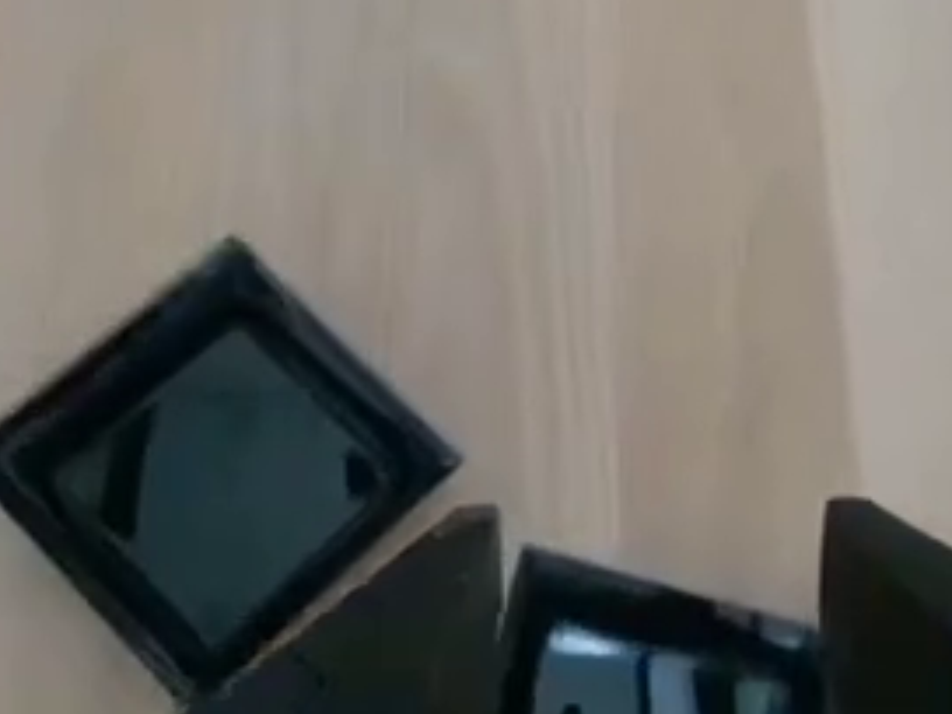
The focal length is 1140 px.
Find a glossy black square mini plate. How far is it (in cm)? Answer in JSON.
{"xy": [211, 463], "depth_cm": 20.7}
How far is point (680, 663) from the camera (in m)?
0.203
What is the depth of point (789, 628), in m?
0.207
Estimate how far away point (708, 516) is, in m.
0.219
